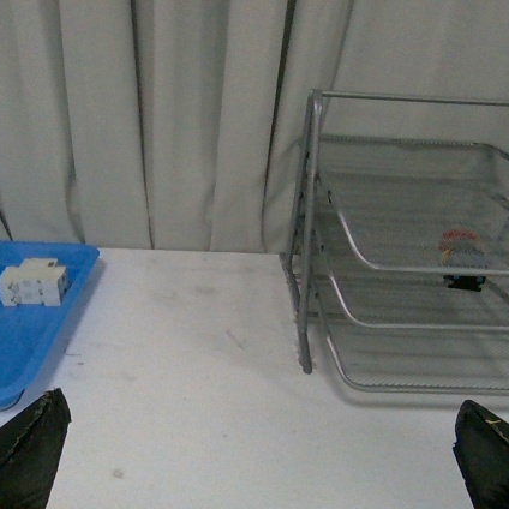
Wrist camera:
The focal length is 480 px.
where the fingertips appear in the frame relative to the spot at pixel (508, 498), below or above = above
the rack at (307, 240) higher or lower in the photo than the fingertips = higher
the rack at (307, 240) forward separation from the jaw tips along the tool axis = 39.1 cm
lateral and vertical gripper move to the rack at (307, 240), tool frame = 9.4 cm right, then 13.5 cm down
